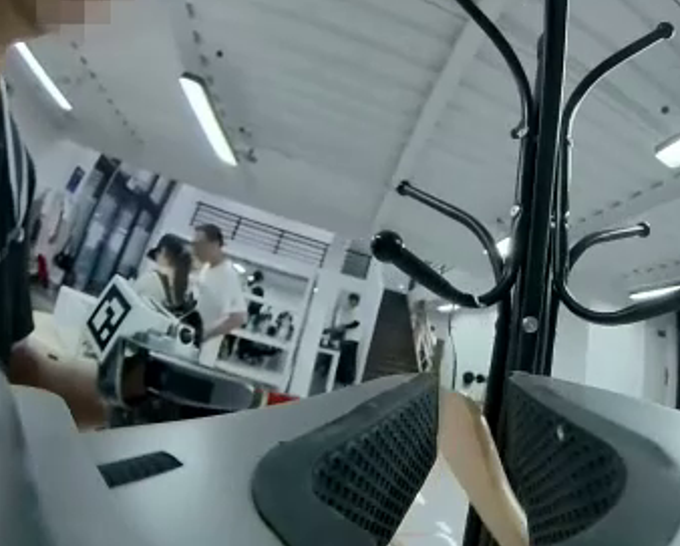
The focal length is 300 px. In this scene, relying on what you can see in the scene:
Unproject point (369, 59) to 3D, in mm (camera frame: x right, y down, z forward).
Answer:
(91, -1363, 1727)

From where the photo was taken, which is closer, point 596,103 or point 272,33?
point 596,103

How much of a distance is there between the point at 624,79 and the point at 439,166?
5.664 ft

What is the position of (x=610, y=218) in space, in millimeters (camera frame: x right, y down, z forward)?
(2474, -463, 2036)

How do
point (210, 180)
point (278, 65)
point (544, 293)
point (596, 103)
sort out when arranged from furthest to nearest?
point (210, 180) > point (278, 65) > point (596, 103) > point (544, 293)

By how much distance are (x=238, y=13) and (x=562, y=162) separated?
235.9cm

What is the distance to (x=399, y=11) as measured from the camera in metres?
1.300

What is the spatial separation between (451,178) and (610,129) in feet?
4.998

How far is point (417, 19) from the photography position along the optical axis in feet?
4.261

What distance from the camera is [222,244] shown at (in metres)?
2.296

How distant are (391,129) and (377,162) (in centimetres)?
59.0

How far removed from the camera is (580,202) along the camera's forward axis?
7.182 ft

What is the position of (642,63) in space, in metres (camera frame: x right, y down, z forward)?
(1.467, -1.106, 0.799)

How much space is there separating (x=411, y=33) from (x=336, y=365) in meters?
4.163

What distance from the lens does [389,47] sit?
5.138 feet

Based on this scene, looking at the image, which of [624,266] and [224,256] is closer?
[224,256]

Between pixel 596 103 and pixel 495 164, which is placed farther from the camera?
pixel 495 164

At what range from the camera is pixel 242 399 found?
0.256 metres

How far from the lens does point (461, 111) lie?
5.944 ft

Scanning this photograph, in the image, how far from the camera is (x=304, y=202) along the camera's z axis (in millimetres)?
4722

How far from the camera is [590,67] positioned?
1018 millimetres

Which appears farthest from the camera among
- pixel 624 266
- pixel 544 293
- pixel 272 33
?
pixel 624 266

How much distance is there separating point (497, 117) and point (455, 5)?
2.836 ft
